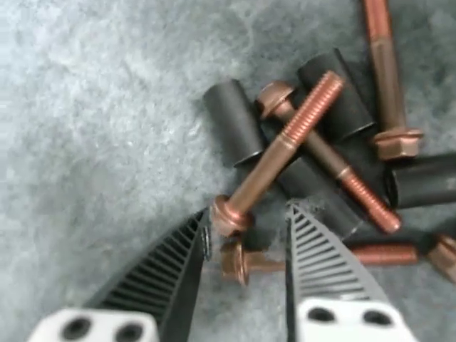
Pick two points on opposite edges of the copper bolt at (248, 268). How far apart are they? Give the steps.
Actual size: about 1.4 cm
Edges: (241, 284), (256, 252)
Size in the image = sqrt((256 - 241)^2 + (284 - 252)^2) = 35 px
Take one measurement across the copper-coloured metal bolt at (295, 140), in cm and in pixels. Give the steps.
Actual size: about 7.0 cm
Edges: (217, 229), (341, 89)
Size in the image = sqrt((341 - 217)^2 + (229 - 89)^2) = 187 px
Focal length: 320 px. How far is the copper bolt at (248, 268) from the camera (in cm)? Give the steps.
Depth = focal length * actual size / size in the image = 320 * 1.4 / 35 = 12.8 cm
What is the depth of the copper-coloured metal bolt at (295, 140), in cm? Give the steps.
Depth = focal length * actual size / size in the image = 320 * 7.0 / 187 = 12.0 cm
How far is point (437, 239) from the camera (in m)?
0.12
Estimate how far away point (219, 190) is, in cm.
14.1
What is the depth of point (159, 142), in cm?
14.9
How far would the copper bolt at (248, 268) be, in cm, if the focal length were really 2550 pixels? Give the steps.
Depth = focal length * actual size / size in the image = 2550 * 1.4 / 35 = 102.0 cm
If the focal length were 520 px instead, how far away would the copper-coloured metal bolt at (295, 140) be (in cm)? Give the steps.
Depth = focal length * actual size / size in the image = 520 * 7.0 / 187 = 19.5 cm
